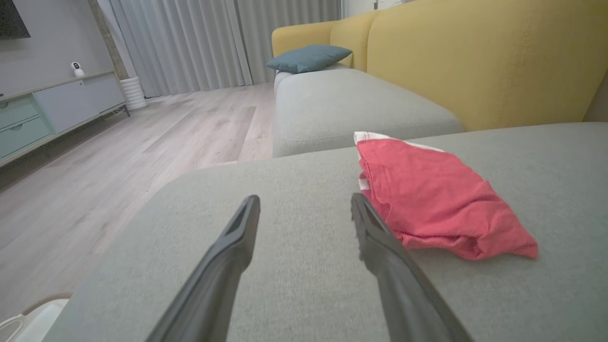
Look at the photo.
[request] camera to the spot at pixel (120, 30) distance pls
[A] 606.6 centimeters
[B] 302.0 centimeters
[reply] B
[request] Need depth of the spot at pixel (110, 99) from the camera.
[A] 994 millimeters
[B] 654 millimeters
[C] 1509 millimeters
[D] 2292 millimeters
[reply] D
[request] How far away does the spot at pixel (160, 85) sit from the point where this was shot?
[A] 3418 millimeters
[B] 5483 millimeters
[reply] A
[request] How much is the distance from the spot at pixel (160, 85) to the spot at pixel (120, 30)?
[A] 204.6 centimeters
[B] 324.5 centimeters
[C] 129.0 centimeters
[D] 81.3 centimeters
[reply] D
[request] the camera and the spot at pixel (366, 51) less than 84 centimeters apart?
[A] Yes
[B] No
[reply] B
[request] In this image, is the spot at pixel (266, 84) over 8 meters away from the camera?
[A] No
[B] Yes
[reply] A
